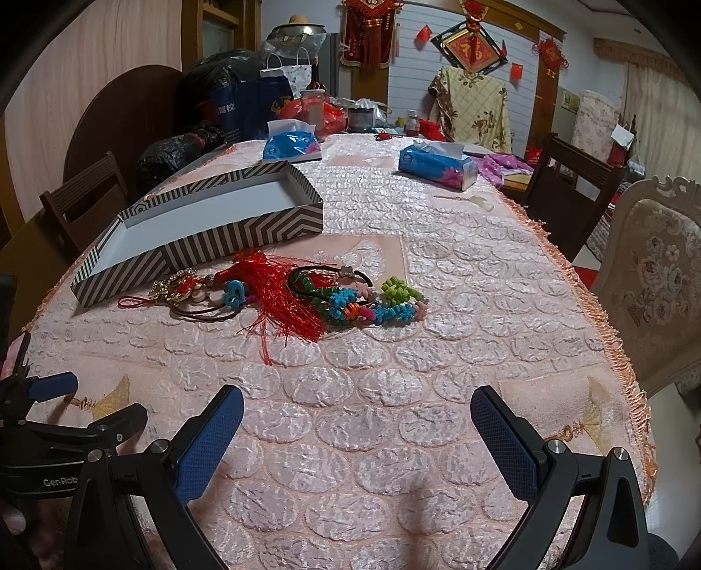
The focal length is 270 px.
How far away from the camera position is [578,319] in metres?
0.205

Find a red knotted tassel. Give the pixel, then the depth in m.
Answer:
[281, 298], 0.207 m

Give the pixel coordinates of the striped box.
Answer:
(210, 224)

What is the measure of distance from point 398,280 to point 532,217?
909mm

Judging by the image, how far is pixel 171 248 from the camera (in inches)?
8.99

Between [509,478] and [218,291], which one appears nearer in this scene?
[509,478]

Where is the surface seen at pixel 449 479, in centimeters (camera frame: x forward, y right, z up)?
(12.2, 5.4, -9.2)

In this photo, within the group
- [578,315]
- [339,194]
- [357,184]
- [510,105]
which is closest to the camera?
[578,315]

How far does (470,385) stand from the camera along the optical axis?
0.539 ft

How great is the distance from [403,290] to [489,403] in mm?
132

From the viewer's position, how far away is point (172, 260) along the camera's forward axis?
0.778 feet

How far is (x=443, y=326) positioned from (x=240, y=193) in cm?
38.7

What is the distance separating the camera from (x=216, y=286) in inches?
8.83

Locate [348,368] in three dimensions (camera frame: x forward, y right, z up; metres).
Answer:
(0.175, -0.003, -0.037)

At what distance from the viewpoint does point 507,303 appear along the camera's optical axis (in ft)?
0.717

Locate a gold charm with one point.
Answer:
[173, 285]

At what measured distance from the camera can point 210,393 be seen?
0.158 meters

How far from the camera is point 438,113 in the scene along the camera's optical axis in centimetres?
212.8

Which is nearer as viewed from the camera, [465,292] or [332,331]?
[332,331]

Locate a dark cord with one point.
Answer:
(207, 318)

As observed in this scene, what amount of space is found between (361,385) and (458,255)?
185 mm
